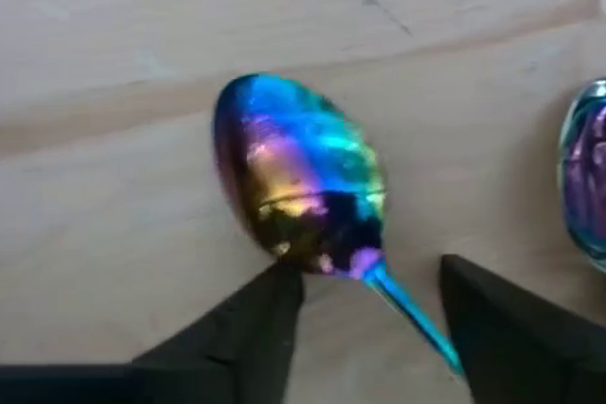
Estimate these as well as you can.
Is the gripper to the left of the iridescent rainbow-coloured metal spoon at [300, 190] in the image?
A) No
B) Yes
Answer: A
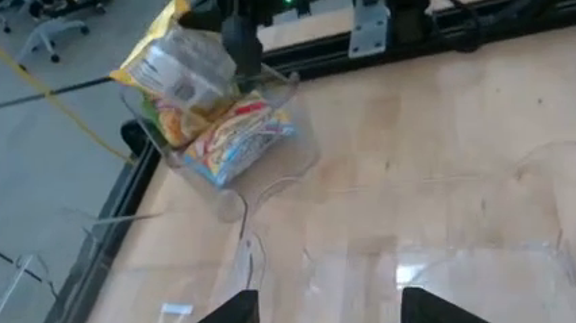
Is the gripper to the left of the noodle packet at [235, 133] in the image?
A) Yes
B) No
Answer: B
